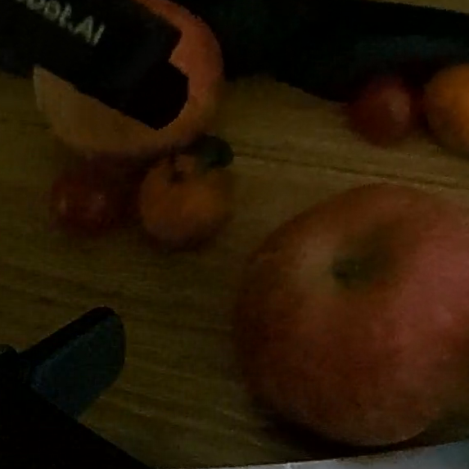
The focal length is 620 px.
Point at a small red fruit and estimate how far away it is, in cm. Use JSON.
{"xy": [385, 110], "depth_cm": 22.6}
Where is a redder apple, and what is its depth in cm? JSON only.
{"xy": [372, 306], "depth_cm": 13.3}
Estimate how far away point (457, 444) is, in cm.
14.6
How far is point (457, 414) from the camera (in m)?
0.165
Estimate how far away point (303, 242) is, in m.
0.150
